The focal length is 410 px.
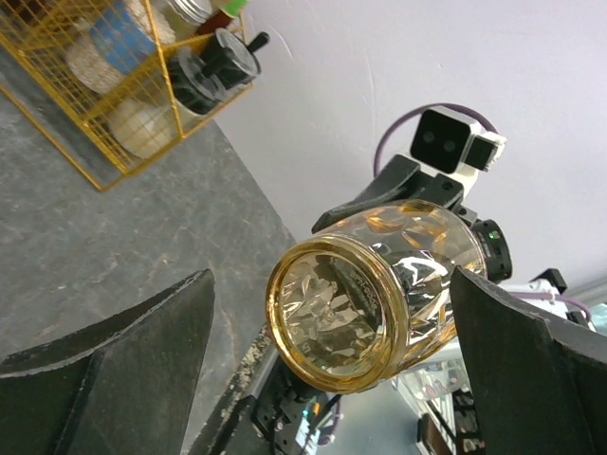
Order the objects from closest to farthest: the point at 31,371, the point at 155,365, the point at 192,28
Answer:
the point at 31,371, the point at 155,365, the point at 192,28

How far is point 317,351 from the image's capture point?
16.6 cm

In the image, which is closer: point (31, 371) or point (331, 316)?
point (31, 371)

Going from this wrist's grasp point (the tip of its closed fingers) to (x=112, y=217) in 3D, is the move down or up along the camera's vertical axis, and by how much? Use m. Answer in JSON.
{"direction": "up", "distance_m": 0.030}

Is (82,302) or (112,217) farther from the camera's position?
(112,217)

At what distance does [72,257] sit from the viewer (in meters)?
0.386

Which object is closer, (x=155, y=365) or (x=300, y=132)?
(x=155, y=365)

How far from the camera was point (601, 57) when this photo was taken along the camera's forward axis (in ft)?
1.889

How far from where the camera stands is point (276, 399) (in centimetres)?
50.8

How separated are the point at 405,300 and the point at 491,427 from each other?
0.051 meters

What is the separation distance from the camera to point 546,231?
695mm

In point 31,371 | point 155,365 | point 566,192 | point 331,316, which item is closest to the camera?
point 31,371

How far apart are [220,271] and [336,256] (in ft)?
1.353

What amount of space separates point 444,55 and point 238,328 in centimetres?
52.1

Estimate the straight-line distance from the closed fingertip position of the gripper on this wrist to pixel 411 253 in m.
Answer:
0.038

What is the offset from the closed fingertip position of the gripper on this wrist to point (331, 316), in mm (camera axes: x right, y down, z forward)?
(1, 16, 15)

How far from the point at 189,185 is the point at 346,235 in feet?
1.490

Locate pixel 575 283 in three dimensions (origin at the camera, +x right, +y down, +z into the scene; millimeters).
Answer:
(504, 105, 713)

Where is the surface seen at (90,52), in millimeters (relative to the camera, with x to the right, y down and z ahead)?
(-212, -175, 424)

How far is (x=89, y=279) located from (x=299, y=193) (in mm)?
457

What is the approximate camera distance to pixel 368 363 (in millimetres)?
152

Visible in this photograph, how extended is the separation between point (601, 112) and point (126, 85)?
2.202 ft

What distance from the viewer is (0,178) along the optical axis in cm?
36.6

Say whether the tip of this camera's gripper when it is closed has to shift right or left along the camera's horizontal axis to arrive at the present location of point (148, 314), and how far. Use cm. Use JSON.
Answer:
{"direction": "left", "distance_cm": 4.8}

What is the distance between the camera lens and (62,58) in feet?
1.398

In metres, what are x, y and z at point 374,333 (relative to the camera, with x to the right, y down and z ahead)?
(0.027, 0.040, 0.152)

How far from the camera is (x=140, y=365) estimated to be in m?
0.095
